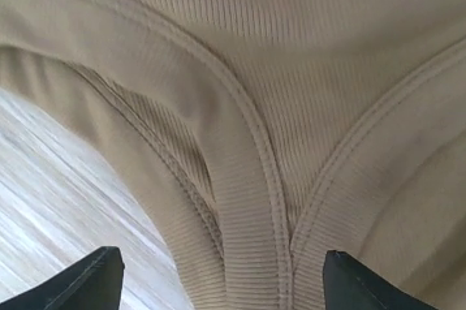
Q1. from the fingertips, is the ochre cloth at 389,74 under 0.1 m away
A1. yep

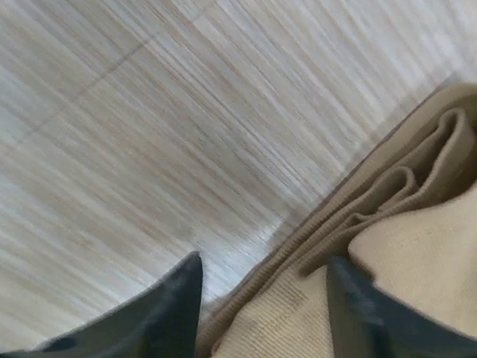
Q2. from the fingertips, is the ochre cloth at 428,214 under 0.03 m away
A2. nope

